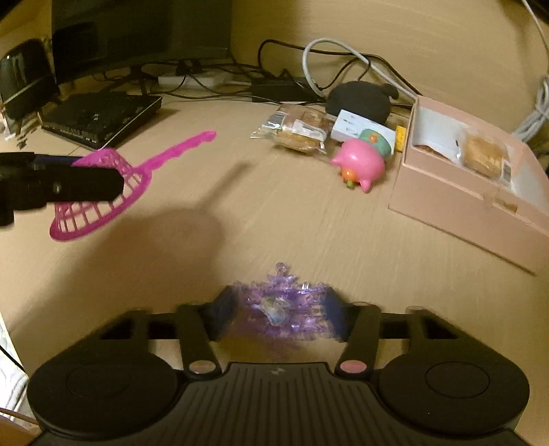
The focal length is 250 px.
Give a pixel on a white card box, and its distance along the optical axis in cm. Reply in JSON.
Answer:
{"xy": [353, 125], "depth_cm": 28.5}

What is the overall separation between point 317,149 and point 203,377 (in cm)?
25.2

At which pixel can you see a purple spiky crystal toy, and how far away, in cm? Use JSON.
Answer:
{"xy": [281, 302], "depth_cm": 14.2}

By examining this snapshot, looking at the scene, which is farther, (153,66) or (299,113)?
(153,66)

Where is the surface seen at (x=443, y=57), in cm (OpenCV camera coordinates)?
(26.1, -27.3, 27.8)

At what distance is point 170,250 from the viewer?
19.8 cm

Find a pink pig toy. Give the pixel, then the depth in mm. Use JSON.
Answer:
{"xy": [360, 165], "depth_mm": 235}

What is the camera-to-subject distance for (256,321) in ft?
0.462

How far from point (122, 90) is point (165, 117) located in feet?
0.987

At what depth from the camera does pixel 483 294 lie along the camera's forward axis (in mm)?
167

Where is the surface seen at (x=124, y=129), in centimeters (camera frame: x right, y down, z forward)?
(-23.3, -14.8, 31.3)

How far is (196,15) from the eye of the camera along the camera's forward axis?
0.899 feet

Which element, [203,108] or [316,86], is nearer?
[316,86]

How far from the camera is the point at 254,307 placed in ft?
0.465

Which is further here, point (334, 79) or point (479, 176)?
point (334, 79)

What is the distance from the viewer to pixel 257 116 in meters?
0.360

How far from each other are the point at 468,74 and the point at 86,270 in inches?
22.25

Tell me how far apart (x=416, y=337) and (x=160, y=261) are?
0.187m

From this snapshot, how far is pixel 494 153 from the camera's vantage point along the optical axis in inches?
9.56

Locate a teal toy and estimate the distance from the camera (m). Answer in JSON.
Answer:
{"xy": [376, 139], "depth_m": 0.244}

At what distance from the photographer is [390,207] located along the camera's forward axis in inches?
9.00
